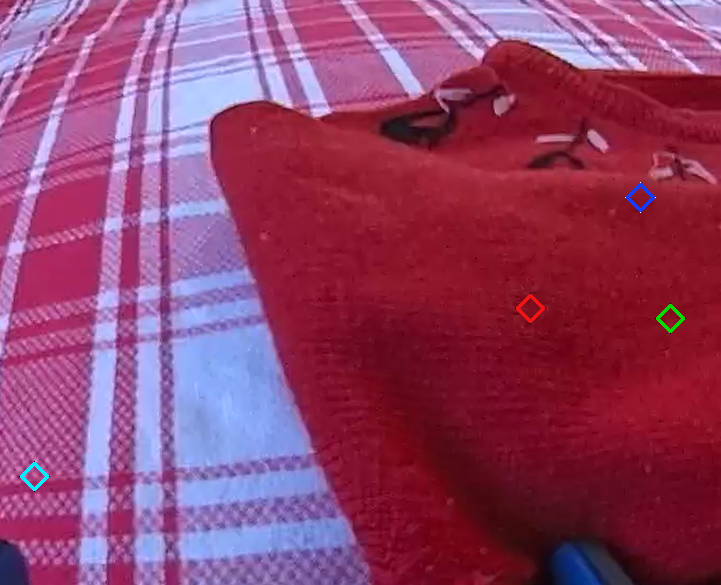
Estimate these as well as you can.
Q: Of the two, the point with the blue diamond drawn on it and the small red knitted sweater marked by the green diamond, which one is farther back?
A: point with the blue diamond drawn on it
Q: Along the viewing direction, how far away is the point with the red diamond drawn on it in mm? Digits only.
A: 126
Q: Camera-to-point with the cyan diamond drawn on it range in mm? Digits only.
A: 147
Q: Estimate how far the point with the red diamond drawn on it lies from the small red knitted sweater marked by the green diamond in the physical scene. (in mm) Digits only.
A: 35
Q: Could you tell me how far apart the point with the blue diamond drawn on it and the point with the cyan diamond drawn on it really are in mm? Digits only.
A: 176
